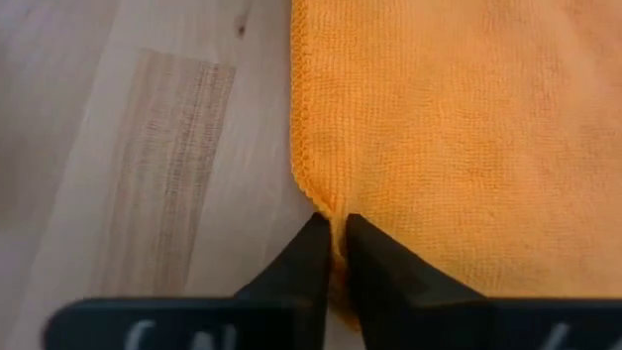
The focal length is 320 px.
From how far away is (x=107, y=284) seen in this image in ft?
0.295

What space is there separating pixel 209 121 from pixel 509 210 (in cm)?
10.0

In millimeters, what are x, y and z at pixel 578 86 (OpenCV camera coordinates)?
(94, -31, 112)

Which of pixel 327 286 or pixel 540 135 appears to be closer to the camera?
pixel 327 286

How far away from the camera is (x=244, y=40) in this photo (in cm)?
10.0

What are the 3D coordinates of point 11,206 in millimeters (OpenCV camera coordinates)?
(-84, 9, 90)

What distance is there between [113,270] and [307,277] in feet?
0.200

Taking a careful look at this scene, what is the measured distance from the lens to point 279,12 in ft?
0.329

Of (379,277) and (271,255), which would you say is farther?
(271,255)

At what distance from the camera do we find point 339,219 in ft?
0.312

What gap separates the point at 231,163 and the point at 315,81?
36mm

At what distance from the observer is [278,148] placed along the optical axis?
0.097m

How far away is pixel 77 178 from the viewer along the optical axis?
9.2 centimetres

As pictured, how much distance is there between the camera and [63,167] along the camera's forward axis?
9.2 centimetres

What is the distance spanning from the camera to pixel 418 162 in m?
0.101

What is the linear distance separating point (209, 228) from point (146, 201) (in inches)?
0.78

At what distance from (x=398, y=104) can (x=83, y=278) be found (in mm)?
107

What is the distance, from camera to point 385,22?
4.21 inches

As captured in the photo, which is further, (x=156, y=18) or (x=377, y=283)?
(x=156, y=18)

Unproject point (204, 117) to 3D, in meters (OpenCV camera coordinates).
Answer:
(-0.032, -0.017, 0.098)

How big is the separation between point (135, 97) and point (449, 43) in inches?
4.07
